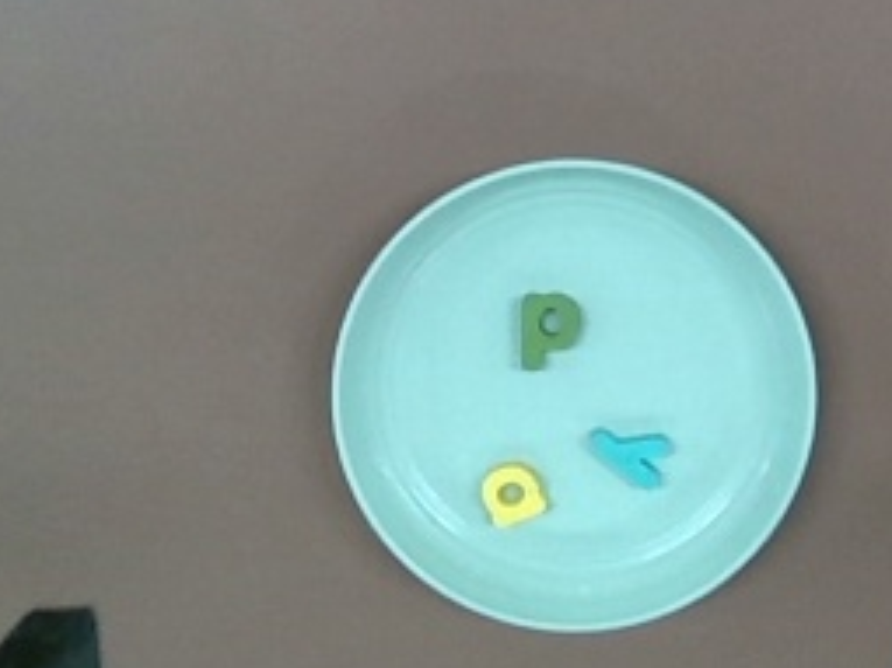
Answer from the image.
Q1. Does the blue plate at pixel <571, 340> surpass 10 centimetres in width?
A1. Yes

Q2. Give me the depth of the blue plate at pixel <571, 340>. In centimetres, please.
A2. Around 57.1 centimetres

